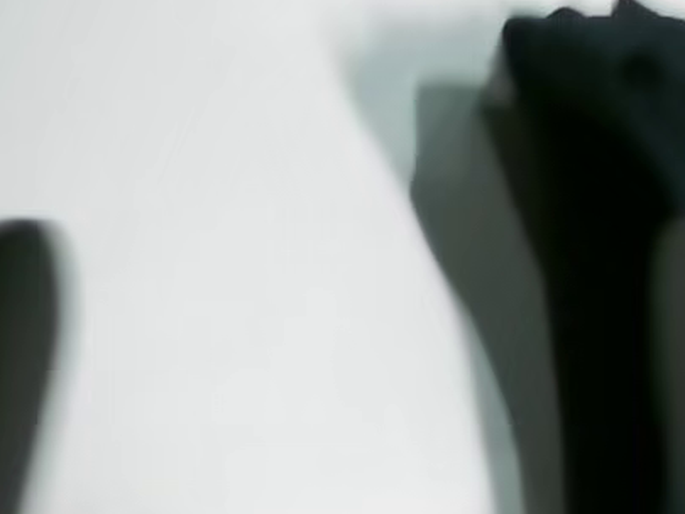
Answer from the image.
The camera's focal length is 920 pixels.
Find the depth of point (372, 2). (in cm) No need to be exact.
About 25cm from the camera.

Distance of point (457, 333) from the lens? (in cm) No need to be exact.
Close to 23cm.

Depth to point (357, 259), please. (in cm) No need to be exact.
Depth: 22cm.

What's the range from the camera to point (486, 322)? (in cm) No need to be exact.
Point (486, 322) sits about 23cm away.

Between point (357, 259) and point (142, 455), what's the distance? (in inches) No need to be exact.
Straight line: 3in.

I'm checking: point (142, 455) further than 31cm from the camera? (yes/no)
No.

